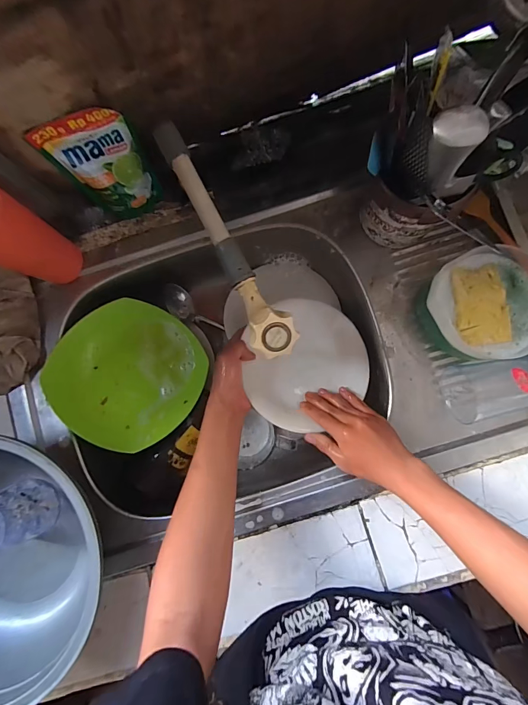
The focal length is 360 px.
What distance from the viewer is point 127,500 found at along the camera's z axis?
52.3cm

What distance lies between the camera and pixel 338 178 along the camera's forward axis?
0.525m

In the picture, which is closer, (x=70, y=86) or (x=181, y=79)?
(x=70, y=86)

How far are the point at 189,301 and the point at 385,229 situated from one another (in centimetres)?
33.1

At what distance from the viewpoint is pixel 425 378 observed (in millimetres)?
507

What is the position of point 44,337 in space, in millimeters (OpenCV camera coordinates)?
(-332, -23, 538)

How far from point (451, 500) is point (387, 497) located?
111 mm

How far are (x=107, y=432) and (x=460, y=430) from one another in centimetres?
50.0

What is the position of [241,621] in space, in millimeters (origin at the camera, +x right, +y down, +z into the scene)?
(-30, 359, 474)

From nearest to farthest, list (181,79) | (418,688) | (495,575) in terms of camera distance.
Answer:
(418,688)
(495,575)
(181,79)

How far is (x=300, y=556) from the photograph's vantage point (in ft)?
1.579

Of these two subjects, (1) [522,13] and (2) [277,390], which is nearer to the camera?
(1) [522,13]

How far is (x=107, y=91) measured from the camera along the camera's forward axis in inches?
15.25

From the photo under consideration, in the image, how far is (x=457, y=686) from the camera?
0.241 meters

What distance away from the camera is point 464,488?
0.476m

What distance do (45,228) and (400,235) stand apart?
0.467m

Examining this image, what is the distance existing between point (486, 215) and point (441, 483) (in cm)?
38.3

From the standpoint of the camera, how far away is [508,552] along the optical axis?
0.335m

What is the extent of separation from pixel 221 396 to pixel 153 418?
0.502 feet

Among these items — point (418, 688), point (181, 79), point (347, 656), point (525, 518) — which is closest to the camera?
point (418, 688)

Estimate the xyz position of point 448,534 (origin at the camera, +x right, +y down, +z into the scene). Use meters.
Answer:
(0.195, 0.191, 0.374)

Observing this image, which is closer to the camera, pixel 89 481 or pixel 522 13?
pixel 522 13

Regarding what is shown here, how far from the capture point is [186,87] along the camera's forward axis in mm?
418
